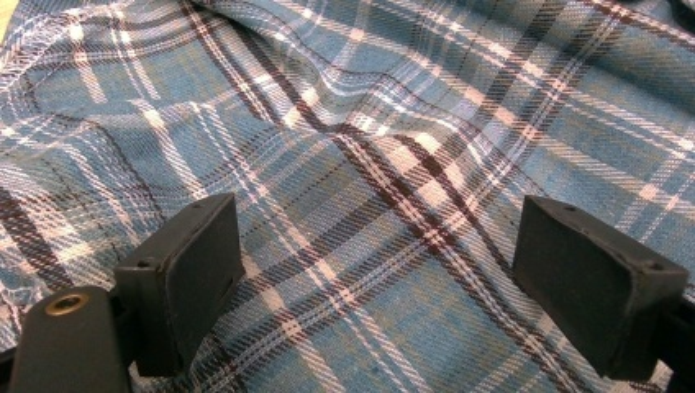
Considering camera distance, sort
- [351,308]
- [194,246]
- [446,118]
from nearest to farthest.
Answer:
[194,246] → [351,308] → [446,118]

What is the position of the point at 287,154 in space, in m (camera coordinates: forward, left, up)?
(0.110, 0.019, 0.013)

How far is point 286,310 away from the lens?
0.292 ft

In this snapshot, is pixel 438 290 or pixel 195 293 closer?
pixel 195 293

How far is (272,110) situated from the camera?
12.3 cm

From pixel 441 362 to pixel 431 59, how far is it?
0.098 metres

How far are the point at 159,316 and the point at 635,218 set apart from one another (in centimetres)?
12.0

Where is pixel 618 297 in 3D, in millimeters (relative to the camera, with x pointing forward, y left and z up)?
(61, -47, -17)

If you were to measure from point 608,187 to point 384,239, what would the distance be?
2.69 inches

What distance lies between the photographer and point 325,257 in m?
0.096

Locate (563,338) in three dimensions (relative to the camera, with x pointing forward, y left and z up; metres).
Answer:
(0.085, -0.052, -0.034)

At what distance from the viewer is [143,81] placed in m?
0.130

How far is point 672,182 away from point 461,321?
0.248ft

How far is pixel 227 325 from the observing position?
8.4cm

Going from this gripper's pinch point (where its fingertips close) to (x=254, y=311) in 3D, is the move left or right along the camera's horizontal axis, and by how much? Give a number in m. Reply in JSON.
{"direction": "left", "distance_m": 0.033}

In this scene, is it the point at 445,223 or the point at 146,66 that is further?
the point at 146,66

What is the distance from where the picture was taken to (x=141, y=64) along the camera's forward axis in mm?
134

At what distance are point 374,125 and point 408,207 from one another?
3.1 cm

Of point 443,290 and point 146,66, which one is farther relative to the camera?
point 146,66

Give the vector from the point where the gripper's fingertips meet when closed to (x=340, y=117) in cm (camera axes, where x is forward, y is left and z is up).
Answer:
(0.6, 1.2, 3.4)

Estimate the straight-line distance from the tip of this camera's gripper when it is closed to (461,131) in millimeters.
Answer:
39

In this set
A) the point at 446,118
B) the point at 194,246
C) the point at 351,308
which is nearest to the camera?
the point at 194,246

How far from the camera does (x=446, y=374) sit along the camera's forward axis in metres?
0.081

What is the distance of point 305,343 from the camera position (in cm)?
8.6

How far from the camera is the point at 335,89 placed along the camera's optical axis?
4.96 inches

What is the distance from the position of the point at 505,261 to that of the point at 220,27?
13.2 cm

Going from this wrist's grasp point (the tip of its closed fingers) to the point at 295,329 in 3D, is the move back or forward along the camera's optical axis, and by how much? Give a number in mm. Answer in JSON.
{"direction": "back", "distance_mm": 27}
